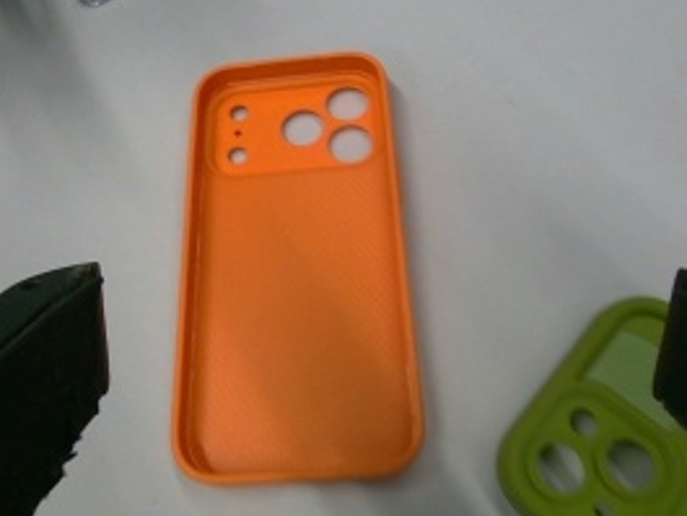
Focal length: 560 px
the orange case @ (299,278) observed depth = 191 mm
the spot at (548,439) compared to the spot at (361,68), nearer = the spot at (548,439)
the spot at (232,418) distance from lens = 174 mm
